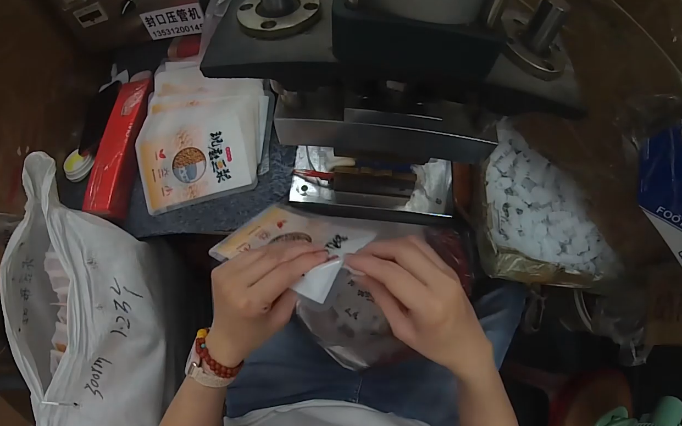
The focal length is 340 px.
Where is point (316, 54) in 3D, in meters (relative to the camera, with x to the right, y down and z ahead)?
(-0.013, -0.094, 0.183)

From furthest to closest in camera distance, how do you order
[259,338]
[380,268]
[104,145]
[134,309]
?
[104,145], [134,309], [259,338], [380,268]

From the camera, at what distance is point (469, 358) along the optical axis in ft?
0.792

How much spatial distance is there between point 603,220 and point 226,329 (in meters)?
0.438

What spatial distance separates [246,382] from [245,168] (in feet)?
1.060

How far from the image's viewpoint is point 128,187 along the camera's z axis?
0.421 m

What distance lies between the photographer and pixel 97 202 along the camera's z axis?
384mm

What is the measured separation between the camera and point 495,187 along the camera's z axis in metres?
0.416

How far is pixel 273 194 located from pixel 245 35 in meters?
0.273

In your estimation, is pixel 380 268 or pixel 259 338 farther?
pixel 259 338

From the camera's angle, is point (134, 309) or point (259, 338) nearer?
point (259, 338)

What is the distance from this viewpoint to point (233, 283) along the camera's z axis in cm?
26.3

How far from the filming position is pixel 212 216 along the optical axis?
435 mm

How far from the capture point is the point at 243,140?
0.438m

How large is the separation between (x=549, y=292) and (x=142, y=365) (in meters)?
1.218

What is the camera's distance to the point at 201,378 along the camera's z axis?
0.276 m

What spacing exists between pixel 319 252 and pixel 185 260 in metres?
0.437

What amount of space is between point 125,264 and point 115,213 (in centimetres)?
7.6

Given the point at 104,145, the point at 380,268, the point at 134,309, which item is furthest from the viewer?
the point at 104,145

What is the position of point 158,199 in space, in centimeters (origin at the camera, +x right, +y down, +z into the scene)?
(-25.5, -2.7, 42.9)

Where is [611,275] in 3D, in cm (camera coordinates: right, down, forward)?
(36.4, 6.5, 34.2)

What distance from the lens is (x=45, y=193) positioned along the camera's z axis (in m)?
0.305

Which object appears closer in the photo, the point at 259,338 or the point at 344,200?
the point at 259,338
